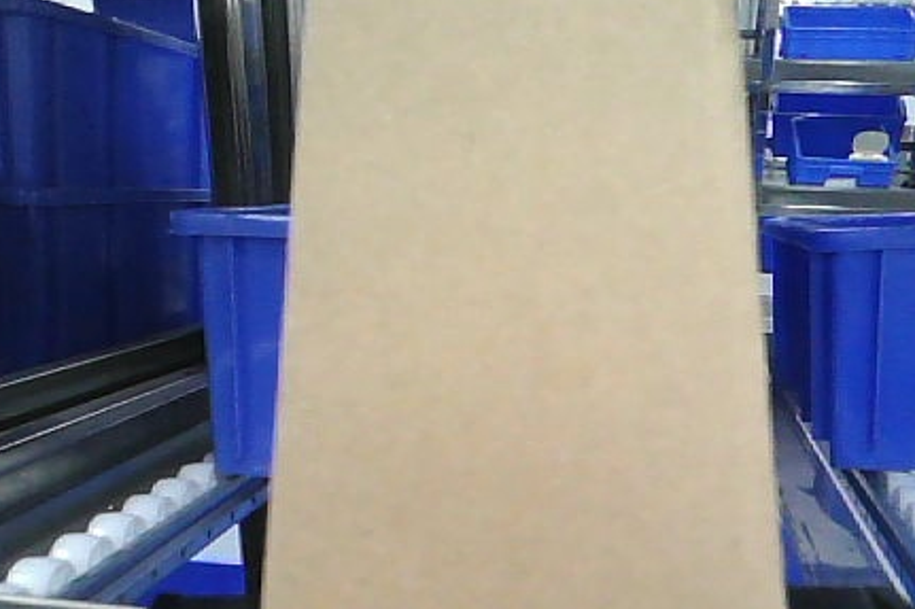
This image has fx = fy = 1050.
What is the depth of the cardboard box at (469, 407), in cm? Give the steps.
Actual size: about 4.3 cm
Edges: (279, 407), (767, 407)
Size in the image = 767 - 279 = 488 px
Distance from the camera = focal length * actual size / size in the image = 1050 * 4.3 / 488 = 9.3 cm
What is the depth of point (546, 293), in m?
0.094
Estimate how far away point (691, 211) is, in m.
0.095
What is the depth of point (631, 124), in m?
0.097
